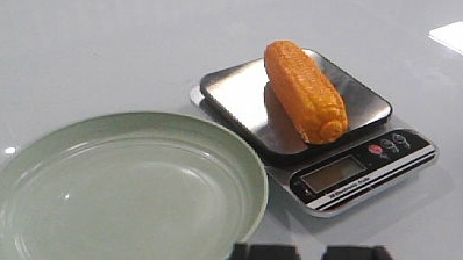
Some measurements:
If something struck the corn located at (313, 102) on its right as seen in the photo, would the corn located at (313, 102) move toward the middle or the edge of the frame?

the middle

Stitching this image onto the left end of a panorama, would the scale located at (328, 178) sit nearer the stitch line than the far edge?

yes

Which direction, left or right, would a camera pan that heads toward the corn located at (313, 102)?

right

